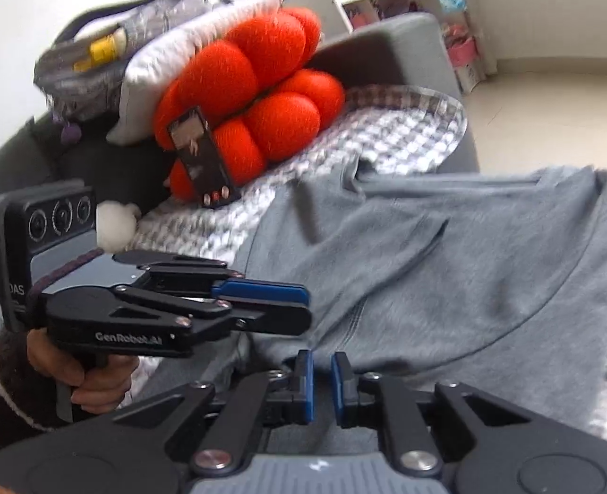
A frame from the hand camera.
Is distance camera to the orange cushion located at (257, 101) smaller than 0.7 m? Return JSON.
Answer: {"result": true}
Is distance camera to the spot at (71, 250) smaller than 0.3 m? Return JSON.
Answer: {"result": true}
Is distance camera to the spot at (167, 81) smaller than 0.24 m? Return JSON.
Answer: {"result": false}
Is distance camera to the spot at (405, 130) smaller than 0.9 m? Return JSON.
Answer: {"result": true}
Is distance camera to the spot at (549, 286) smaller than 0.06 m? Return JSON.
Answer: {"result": false}
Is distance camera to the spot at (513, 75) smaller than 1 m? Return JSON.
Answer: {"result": false}
